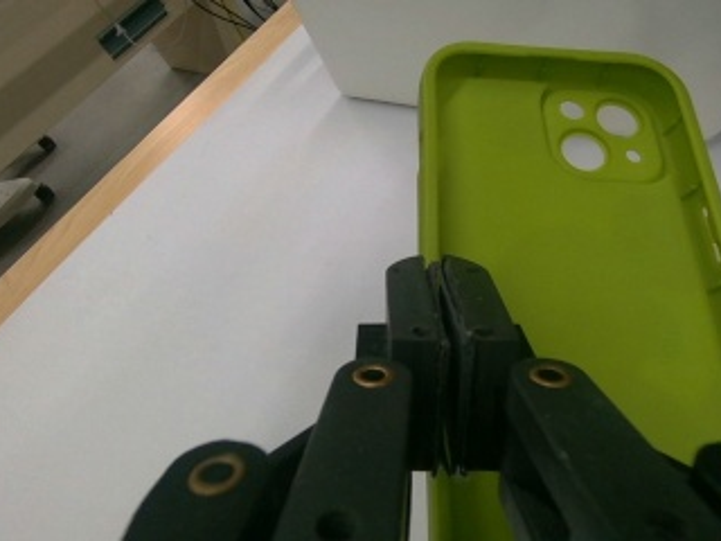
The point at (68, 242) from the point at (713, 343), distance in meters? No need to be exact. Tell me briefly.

Roughly 0.48 metres.

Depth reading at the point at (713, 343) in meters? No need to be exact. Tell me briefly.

0.10 metres, roughly.

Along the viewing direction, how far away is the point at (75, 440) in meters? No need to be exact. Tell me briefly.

0.29 metres.

